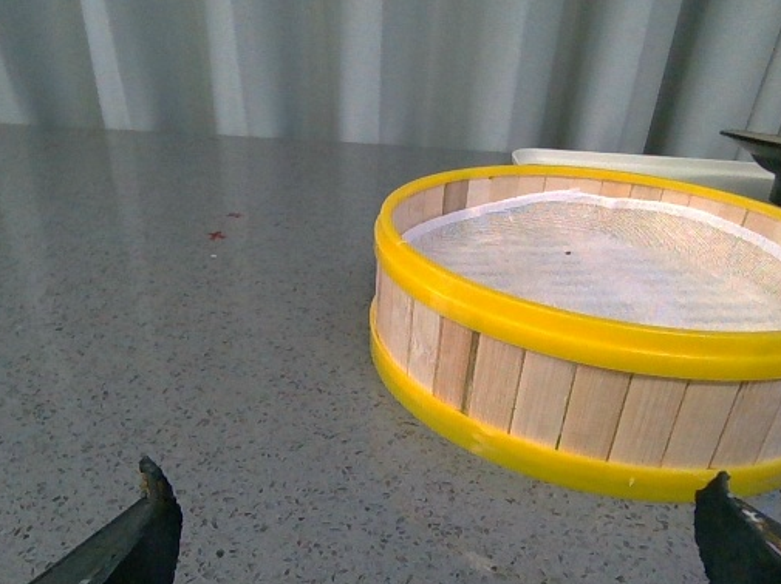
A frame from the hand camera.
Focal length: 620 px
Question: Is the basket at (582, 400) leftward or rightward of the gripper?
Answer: Right!

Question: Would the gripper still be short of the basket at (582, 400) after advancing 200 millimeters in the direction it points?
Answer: no

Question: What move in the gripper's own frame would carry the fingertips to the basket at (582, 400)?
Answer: 60 millimeters to the right, 41 millimeters down, 98 millimeters forward

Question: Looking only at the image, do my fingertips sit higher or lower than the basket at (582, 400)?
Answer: Lower

